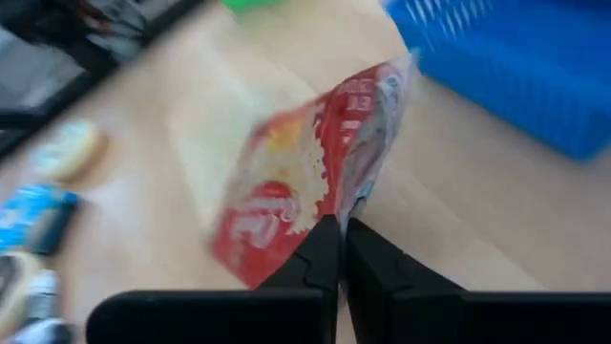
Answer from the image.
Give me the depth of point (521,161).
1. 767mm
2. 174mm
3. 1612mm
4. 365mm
2
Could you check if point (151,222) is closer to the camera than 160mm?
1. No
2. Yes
1
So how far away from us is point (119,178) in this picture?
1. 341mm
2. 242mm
1
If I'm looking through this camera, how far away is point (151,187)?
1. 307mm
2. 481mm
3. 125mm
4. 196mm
1
